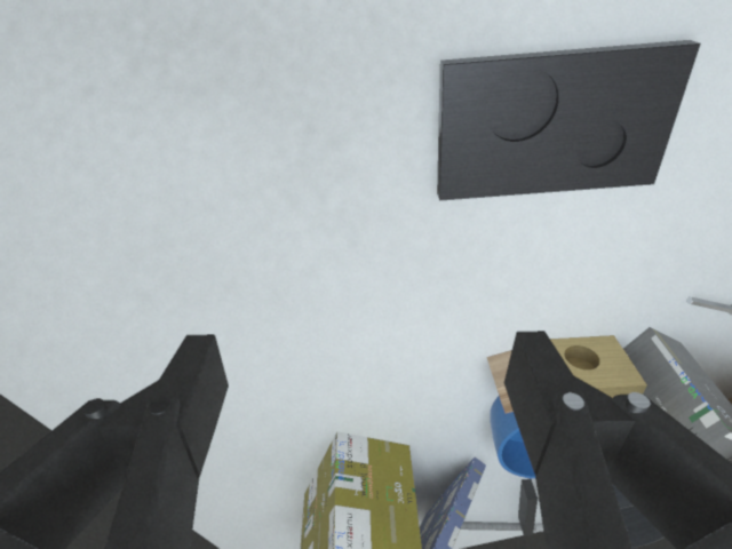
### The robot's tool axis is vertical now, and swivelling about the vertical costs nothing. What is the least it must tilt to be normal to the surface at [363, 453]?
90 degrees

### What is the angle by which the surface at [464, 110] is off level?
0 degrees

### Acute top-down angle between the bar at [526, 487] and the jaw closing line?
82 degrees

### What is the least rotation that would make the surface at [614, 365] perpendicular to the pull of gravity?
90 degrees

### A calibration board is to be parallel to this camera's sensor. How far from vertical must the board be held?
53 degrees

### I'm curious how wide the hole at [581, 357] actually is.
1 inch

